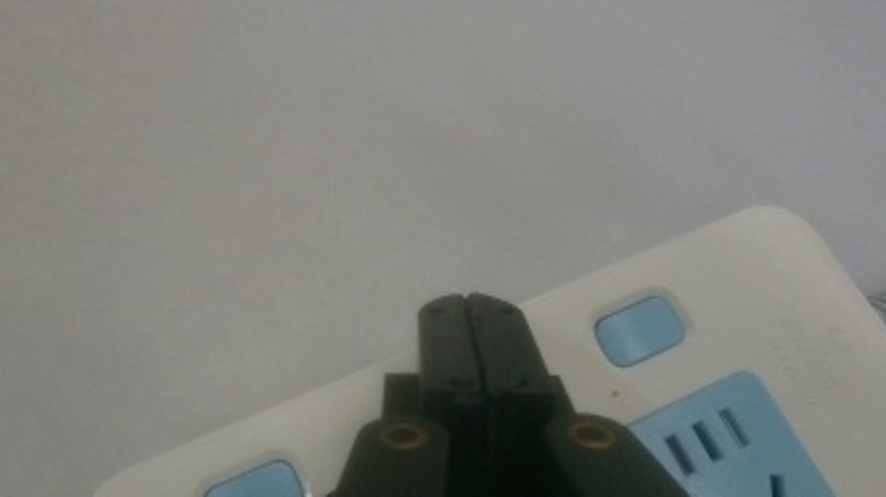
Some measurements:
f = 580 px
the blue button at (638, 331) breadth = 1.1 cm.
